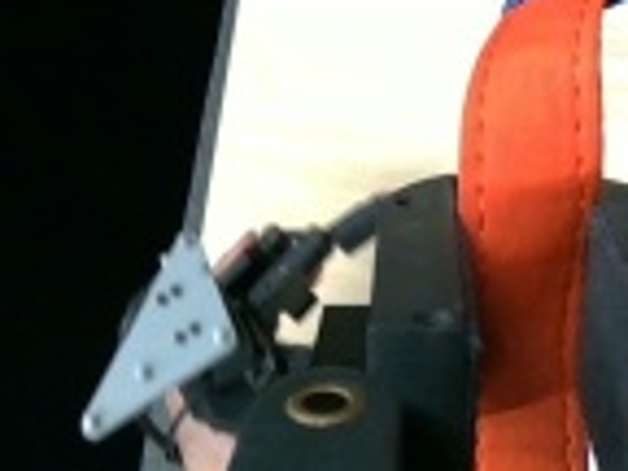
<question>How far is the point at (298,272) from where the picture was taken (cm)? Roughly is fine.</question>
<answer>46 cm</answer>
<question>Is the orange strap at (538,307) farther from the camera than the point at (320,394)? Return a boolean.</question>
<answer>true</answer>
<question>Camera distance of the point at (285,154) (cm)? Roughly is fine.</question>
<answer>63 cm</answer>
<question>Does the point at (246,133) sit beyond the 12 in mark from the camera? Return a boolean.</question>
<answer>true</answer>
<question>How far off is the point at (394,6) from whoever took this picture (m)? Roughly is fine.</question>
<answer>0.56 m</answer>
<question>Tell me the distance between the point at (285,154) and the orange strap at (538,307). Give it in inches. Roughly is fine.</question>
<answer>21 in</answer>
